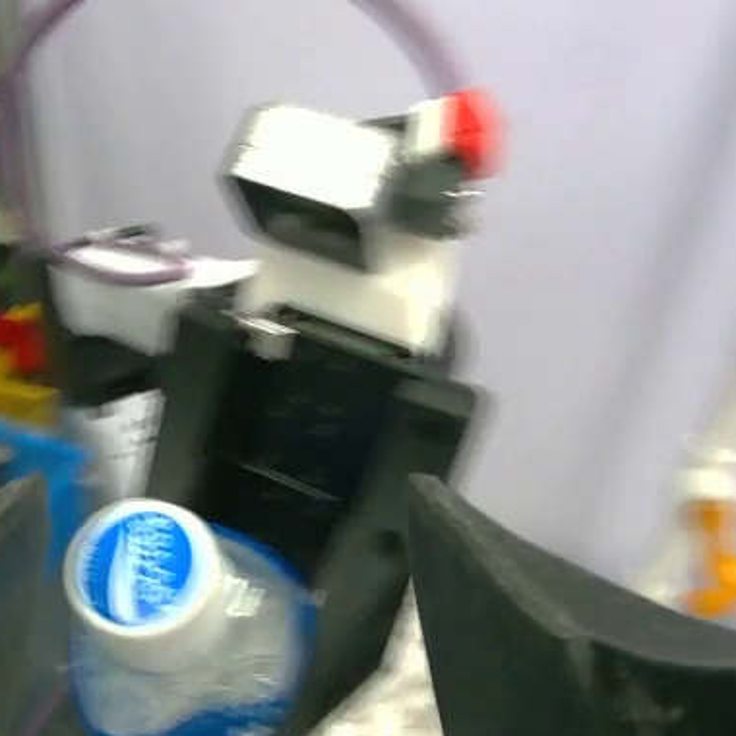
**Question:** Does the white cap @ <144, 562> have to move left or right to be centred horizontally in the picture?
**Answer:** right

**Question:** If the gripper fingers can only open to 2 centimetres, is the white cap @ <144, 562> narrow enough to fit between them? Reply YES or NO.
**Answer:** NO

